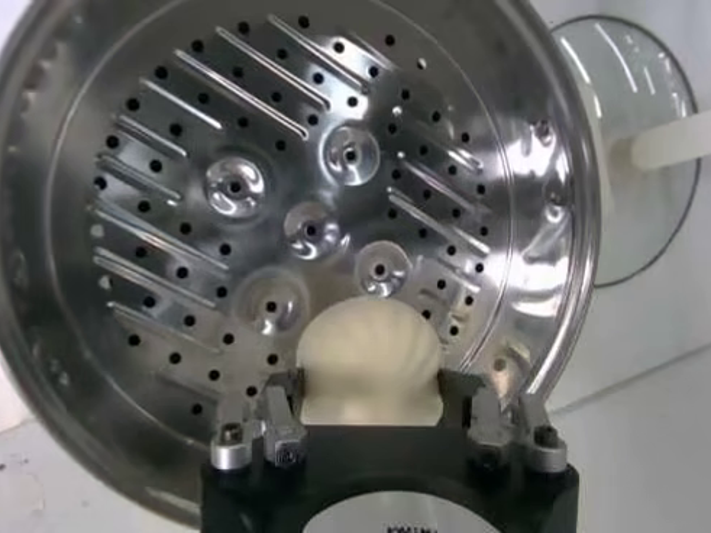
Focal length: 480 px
Seen from the camera, the baozi at (x=367, y=362) lies at a depth of 224mm.
The range from the camera to the surface at (x=442, y=26) is 287mm.
From the lens, the surface at (x=238, y=238) is about 278mm away.
Comparing how far the surface at (x=13, y=212) and the surface at (x=115, y=513) are from the camera, the nearer is the surface at (x=13, y=212).
Looking through the camera, the surface at (x=523, y=151) is about 303mm away.
Relative to the camera, the surface at (x=642, y=120) is deeper than the surface at (x=582, y=304) by 281mm.
